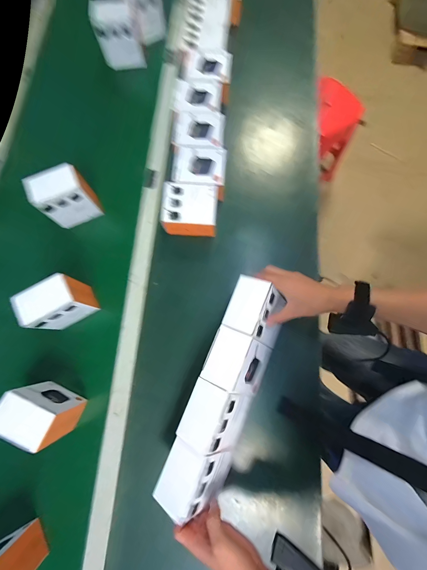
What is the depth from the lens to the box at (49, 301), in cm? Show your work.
Edge pixels: (18, 324), (90, 286)
True size across the line of sight ≈ 16.7 cm
Size in the image = sqrt((90 - 18)^2 + (324 - 286)^2) = 81 px
Focal length ≈ 250 px
Depth = focal length * true size / size in the image = 250 * 16.7 / 81 = 51.5 cm
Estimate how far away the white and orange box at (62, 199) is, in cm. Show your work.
Edge pixels: (33, 207), (88, 184)
True size across the line of sight ≈ 13.3 cm
Size in the image = sqrt((88 - 33)^2 + (207 - 184)^2) = 60 px
Depth = focal length * true size / size in the image = 250 * 13.3 / 60 = 55.4 cm
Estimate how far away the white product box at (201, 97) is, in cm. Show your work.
Edge pixels: (173, 96), (223, 96)
True size across the line of sight ≈ 12.8 cm
Size in the image = 223 - 173 = 50 px
Depth = focal length * true size / size in the image = 250 * 12.8 / 50 = 64.0 cm
